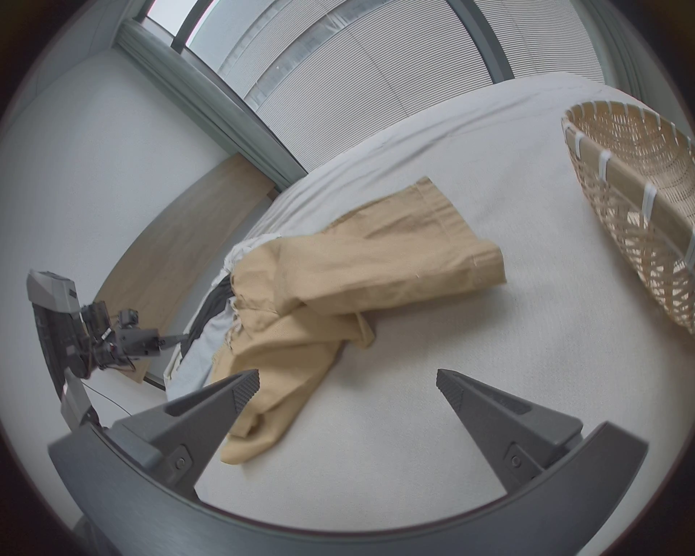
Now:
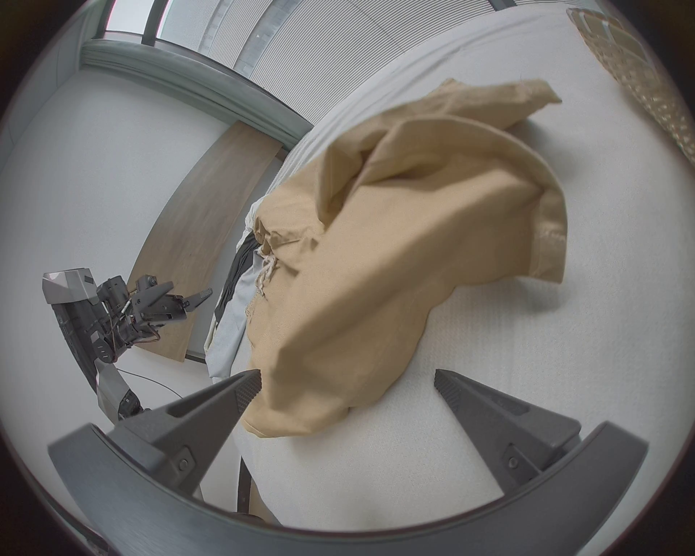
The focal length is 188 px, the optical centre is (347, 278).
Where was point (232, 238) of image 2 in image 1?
[209, 271]
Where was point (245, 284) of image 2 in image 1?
[214, 328]
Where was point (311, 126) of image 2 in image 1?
[304, 173]
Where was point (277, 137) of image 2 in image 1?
[271, 176]
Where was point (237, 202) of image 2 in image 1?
[220, 234]
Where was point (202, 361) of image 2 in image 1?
[160, 386]
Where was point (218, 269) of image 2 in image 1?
[190, 297]
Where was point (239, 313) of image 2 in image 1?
[205, 355]
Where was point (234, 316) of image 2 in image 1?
[199, 356]
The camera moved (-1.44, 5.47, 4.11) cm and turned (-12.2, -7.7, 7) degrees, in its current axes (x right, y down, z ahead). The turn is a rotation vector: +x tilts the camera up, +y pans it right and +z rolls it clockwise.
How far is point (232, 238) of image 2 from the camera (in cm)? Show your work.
Match in image 1: (209, 271)
Lens distortion: too large to triangulate
Estimated depth: about 93.6 cm
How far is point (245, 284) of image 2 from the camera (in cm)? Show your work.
Match in image 1: (214, 328)
Lens distortion: too large to triangulate
Estimated depth: about 42.1 cm
